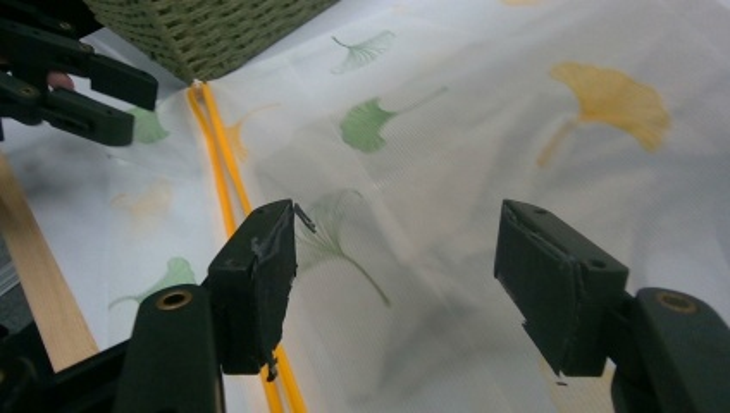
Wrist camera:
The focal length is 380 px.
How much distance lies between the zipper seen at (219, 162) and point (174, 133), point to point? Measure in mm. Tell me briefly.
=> My estimate is 61 mm.
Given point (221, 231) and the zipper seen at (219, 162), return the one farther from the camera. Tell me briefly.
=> The zipper seen at (219, 162), it's more distant.
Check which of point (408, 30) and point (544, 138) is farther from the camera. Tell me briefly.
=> Point (408, 30) is the farther one.
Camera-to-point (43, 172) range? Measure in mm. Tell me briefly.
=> Its depth is about 294 mm.
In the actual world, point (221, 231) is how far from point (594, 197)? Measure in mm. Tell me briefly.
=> About 213 mm.
